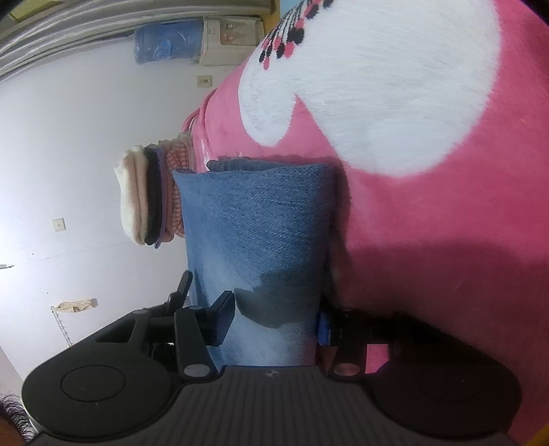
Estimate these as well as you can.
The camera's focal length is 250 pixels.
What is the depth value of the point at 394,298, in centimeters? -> 7.9
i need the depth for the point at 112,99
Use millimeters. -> 1131
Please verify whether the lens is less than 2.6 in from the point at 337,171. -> no
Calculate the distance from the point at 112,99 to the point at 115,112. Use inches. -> 3.5
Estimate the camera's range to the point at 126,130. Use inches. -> 48.6
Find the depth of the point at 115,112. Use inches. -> 46.0
